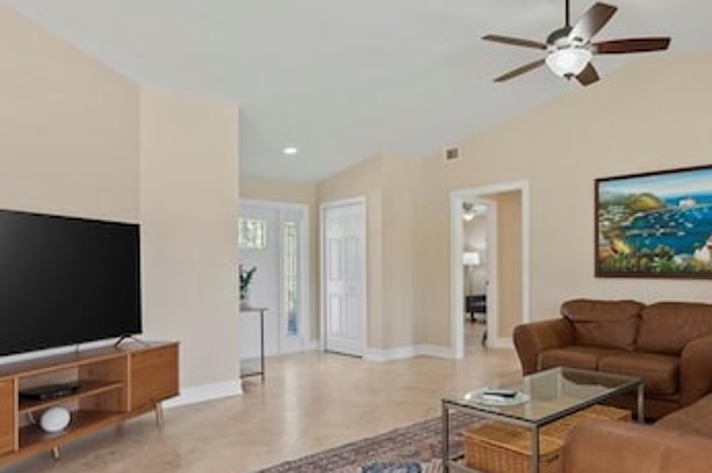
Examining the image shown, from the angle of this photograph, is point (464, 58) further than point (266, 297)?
No

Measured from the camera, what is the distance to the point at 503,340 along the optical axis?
25.2 ft

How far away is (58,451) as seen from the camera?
3.78m

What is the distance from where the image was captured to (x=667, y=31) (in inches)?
155

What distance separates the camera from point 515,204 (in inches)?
309

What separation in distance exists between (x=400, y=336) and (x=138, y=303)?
3427mm

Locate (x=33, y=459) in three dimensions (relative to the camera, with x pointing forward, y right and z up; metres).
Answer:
(3.71, -1.93, -1.39)

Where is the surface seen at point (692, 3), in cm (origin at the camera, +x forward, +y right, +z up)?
(345, 224, 155)

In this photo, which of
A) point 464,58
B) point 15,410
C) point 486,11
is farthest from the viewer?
point 464,58

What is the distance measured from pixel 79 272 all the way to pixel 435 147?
425 centimetres

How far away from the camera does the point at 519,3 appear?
3695 mm

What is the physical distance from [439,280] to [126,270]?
3.78m

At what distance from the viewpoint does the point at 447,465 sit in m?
2.90

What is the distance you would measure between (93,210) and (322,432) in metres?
2.26

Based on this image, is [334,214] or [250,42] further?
[334,214]

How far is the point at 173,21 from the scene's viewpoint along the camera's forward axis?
12.9ft

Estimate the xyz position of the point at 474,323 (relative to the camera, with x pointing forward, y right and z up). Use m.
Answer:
(10.21, 2.28, -1.66)

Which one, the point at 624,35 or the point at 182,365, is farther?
the point at 182,365

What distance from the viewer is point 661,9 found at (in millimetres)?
3591

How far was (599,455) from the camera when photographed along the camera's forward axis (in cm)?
150

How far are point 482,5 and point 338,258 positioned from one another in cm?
442

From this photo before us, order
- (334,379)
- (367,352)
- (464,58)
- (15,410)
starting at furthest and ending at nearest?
1. (367,352)
2. (334,379)
3. (464,58)
4. (15,410)

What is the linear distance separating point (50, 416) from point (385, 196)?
4260 mm
